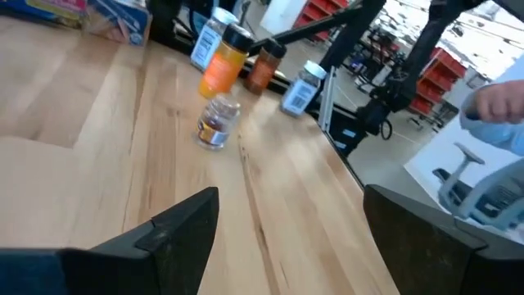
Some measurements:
jaw alignment to the orange-filled bottle at (221, 74) (cm): left by 7 / up by 3
jaw tip to the brown jar at (273, 50) distance (cm): 44
the white-capped jar at (299, 94) depth value (cm): 51
L/R of the white-capped jar at (299, 94) w.r.t. gripper: right
end effector to the orange-filled bottle at (221, 74) axial (cm): 31
